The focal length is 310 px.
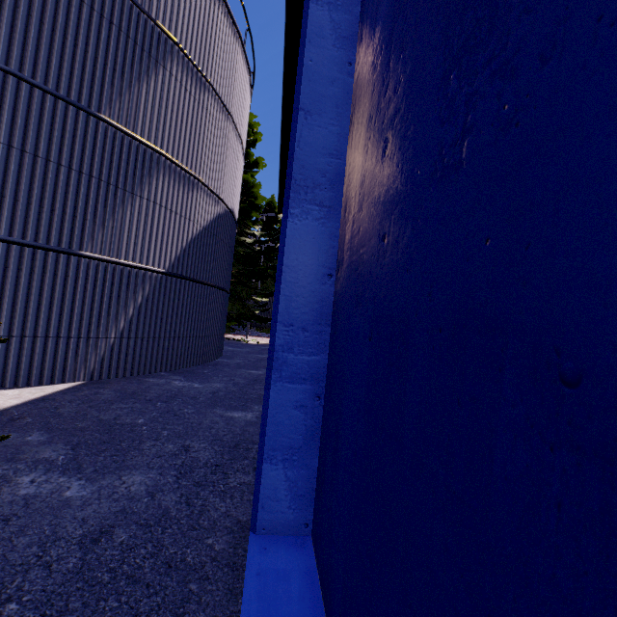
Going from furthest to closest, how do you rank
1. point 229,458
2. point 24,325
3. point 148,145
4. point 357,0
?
point 148,145, point 24,325, point 229,458, point 357,0

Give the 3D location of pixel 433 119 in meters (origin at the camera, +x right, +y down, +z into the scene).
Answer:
(0.44, -0.67, 1.09)

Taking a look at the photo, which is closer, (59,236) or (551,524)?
(551,524)

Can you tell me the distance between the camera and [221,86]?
10.4 m

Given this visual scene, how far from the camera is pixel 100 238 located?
7039mm

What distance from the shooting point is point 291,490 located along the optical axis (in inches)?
99.1

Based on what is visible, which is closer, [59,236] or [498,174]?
[498,174]

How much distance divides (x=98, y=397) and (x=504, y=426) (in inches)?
273

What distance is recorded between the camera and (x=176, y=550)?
2.29 m

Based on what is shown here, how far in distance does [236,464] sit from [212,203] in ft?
29.5

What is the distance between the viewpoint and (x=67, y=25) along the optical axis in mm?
6355

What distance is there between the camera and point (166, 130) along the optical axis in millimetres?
8289

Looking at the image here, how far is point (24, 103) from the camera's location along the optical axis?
19.4ft

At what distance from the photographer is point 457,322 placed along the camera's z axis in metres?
0.82

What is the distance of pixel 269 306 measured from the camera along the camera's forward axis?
29.7 meters

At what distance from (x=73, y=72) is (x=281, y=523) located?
9.10 meters

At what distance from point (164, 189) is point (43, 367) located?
513cm

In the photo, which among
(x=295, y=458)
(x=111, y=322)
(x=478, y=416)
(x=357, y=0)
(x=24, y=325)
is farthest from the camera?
(x=111, y=322)

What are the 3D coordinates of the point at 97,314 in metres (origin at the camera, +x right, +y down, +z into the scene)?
(-4.84, 0.14, 7.08)

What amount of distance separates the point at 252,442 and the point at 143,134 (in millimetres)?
7849

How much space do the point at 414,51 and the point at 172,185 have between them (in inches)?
344

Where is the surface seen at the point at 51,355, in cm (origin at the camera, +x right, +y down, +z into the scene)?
(-534, 97, 641)

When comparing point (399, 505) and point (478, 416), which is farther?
point (399, 505)
